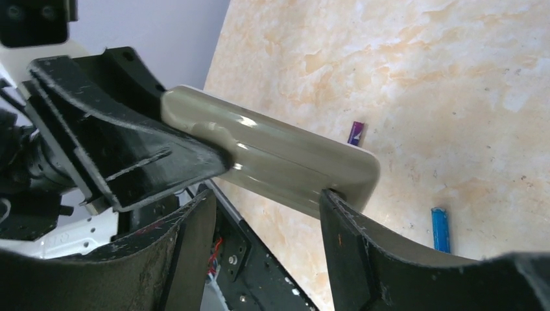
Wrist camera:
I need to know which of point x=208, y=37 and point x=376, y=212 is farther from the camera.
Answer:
point x=208, y=37
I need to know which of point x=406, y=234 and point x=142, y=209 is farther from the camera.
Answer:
point x=142, y=209
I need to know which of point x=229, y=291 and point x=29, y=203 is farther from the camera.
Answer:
point x=229, y=291
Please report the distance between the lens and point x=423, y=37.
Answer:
24.7 centimetres
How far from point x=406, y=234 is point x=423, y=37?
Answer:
17.3 centimetres
